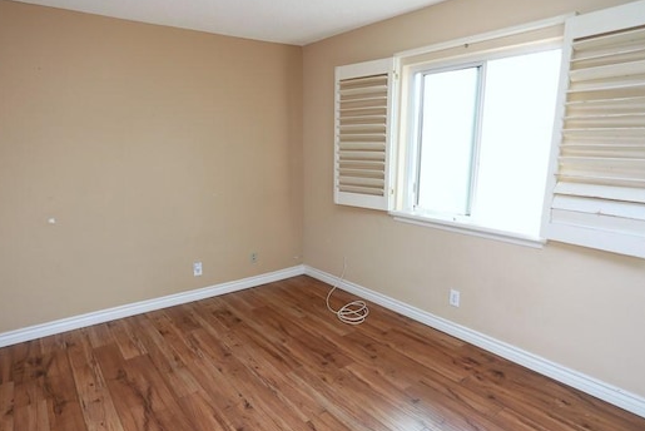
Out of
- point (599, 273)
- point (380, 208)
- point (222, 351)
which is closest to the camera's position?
point (599, 273)

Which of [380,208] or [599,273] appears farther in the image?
[380,208]

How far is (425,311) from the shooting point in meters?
3.10

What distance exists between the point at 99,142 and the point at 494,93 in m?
2.88

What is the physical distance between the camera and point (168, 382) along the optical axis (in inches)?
89.9

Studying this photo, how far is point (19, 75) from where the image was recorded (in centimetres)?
253

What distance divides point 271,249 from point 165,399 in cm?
204

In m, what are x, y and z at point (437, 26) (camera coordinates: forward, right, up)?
(2.79, 0.80, 1.31)

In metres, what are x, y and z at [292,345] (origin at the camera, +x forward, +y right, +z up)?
(2.78, -0.23, -0.96)

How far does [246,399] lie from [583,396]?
1944 mm

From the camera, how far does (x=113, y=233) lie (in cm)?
301

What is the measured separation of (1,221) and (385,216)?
9.43ft

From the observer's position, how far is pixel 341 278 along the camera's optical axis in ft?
12.7

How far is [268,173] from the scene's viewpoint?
153 inches

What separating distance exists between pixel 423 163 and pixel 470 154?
418 mm

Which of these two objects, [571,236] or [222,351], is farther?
[222,351]

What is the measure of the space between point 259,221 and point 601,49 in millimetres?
2893

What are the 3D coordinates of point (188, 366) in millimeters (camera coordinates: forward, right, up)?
(2469, -897, -1009)

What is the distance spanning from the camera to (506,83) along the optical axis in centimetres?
262

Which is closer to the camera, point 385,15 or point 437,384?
point 437,384

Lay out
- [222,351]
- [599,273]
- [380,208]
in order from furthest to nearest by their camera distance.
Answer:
[380,208], [222,351], [599,273]

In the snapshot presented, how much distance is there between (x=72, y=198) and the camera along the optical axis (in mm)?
2799

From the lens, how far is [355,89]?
337 cm
